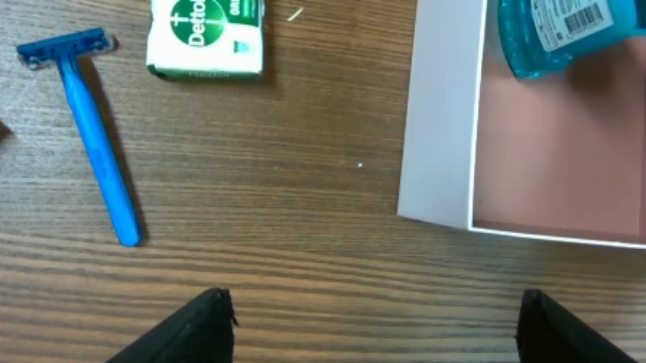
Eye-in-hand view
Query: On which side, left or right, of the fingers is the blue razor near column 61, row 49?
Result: left
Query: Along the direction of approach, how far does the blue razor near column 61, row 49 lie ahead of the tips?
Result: 16.0 centimeters
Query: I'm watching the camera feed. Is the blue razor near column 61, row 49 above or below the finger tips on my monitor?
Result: above
